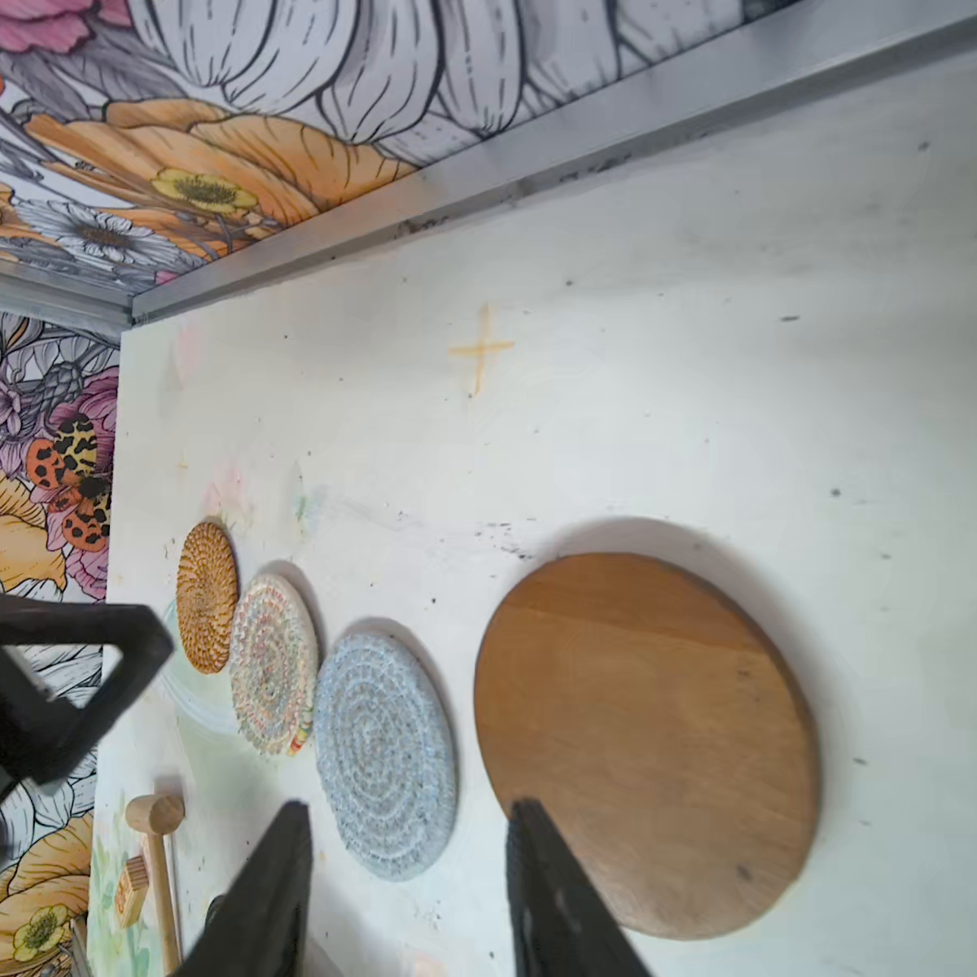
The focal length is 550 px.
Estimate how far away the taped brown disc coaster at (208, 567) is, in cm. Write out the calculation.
Physical size ≈ 10.6 cm
Opposite edges: (203, 671), (211, 523)
Size in pixels = sqrt((211 - 203)^2 + (671 - 523)^2) = 148 px
Distance = focal length * physical size / size in pixels = 550 * 10.6 / 148 = 39.4 cm
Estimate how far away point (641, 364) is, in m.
0.18
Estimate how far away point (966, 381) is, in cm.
12.6
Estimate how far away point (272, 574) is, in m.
0.34
